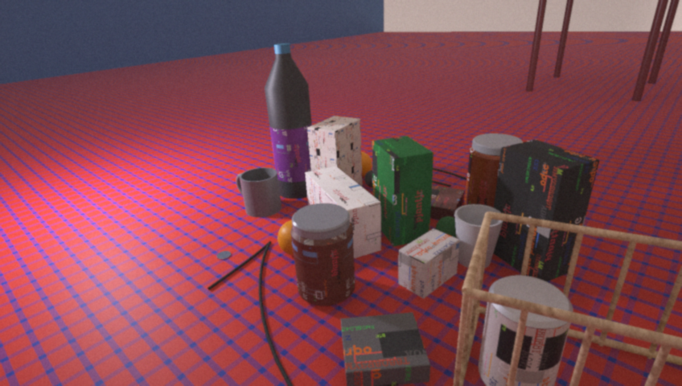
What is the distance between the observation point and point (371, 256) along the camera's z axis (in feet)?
2.10

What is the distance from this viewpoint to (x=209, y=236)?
726 mm

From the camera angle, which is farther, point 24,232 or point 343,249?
point 24,232

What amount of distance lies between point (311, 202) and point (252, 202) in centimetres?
11.8

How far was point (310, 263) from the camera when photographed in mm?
505

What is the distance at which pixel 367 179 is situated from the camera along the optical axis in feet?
2.82

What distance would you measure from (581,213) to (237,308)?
1.598 ft

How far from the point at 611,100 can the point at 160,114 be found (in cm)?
177.4

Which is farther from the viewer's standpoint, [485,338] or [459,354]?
[485,338]

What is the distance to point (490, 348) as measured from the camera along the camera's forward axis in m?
0.39

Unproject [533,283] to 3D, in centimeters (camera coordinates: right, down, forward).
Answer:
(19.4, 9.1, 39.4)

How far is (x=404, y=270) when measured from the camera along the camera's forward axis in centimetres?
55.4

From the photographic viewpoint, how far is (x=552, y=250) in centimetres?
53.6

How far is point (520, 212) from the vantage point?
55.6cm

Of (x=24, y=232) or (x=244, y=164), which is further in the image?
(x=244, y=164)

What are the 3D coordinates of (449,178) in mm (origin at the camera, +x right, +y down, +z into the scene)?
(250, -34, 905)

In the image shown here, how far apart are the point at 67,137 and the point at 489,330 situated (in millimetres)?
1533

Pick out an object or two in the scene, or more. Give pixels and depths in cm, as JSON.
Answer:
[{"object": "cup", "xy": [472, 232], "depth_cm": 56.2}, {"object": "bottle", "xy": [289, 123], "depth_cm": 77.5}, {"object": "box", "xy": [445, 201], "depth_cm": 74.3}]
